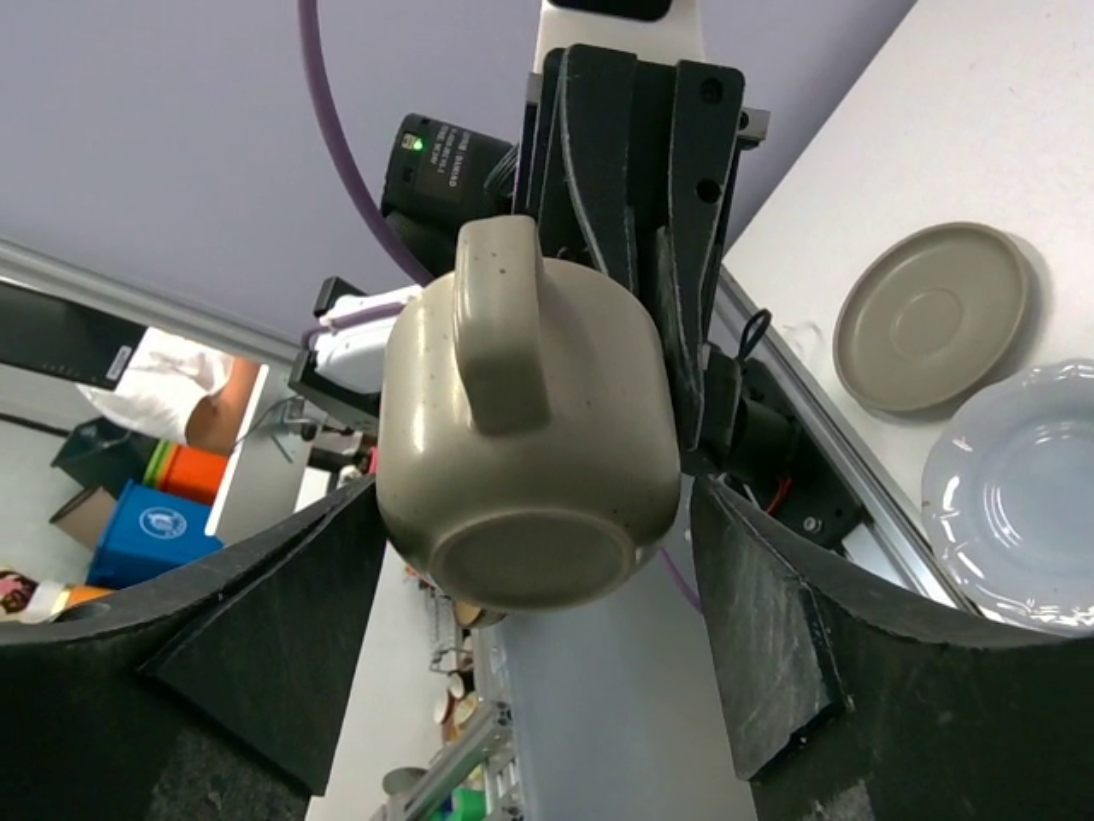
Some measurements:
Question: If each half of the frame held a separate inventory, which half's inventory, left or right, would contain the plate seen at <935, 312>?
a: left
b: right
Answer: b

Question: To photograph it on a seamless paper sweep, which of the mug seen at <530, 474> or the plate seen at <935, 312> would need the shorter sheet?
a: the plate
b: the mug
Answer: b

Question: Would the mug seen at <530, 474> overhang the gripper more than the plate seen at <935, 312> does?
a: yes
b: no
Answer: b

